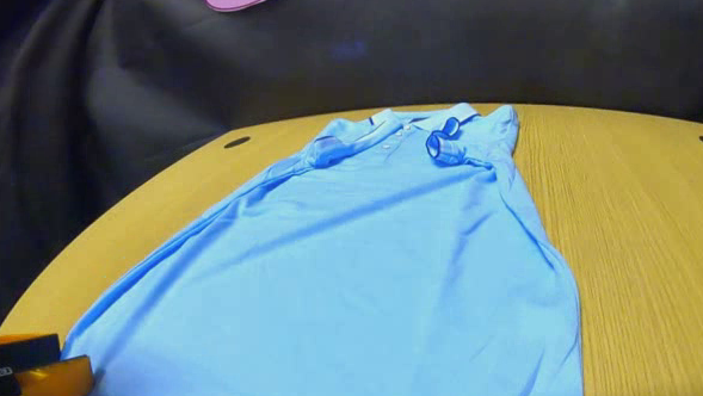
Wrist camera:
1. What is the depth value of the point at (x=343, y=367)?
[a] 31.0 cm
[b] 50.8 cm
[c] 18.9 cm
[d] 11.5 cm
c
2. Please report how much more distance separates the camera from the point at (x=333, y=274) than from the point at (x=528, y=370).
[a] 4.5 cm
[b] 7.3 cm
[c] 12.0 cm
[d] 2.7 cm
c
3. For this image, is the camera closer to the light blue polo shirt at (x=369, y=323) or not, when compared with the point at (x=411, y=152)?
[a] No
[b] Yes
b
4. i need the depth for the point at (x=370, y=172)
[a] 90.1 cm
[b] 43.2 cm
b
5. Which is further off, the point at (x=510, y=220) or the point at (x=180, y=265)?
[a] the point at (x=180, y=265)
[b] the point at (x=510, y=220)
a
